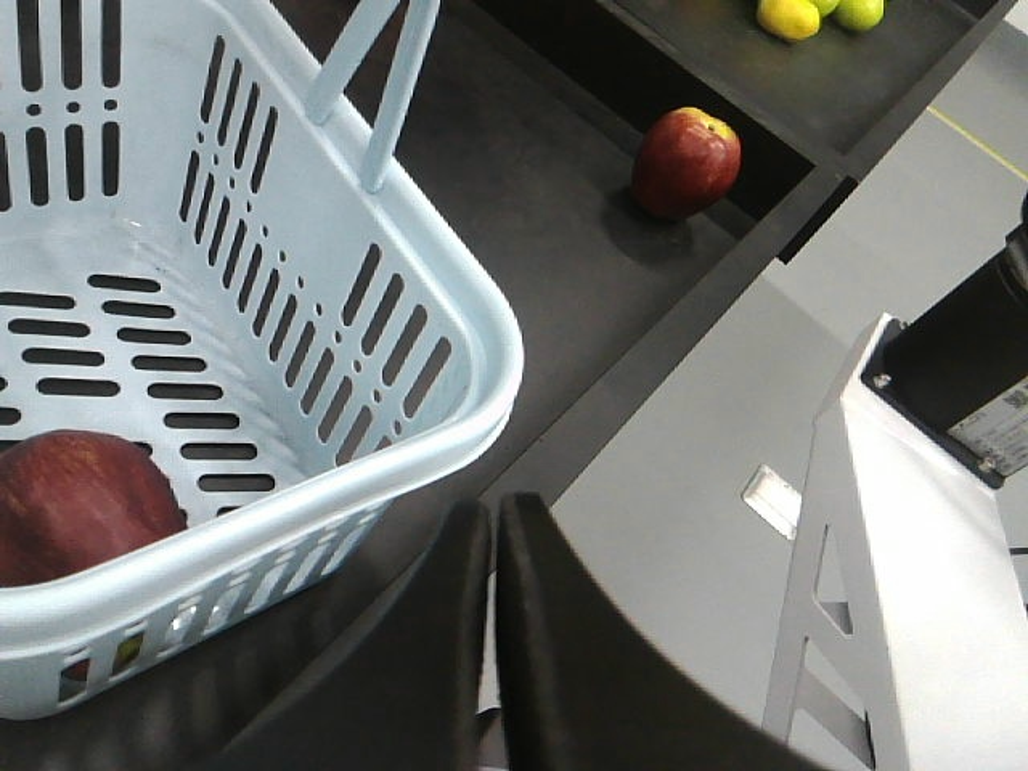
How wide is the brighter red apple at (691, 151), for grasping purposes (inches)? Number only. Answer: 3.0
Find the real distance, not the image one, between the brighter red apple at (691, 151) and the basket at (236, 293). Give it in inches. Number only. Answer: 14.1
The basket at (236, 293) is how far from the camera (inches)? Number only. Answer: 15.5
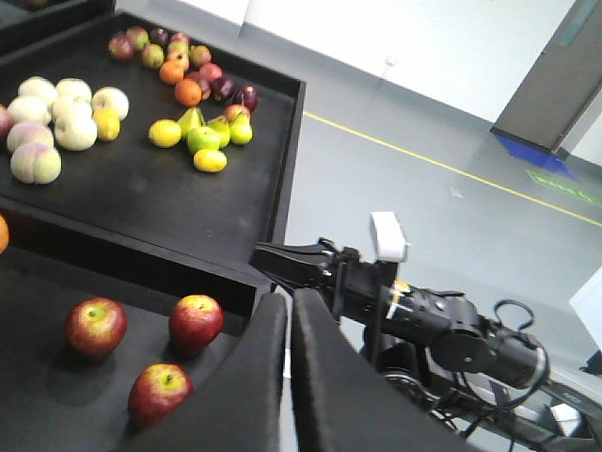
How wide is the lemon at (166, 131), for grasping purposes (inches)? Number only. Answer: 2.8
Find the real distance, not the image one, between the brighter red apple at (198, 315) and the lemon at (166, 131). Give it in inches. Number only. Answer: 22.1
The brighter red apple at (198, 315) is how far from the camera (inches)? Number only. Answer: 26.1
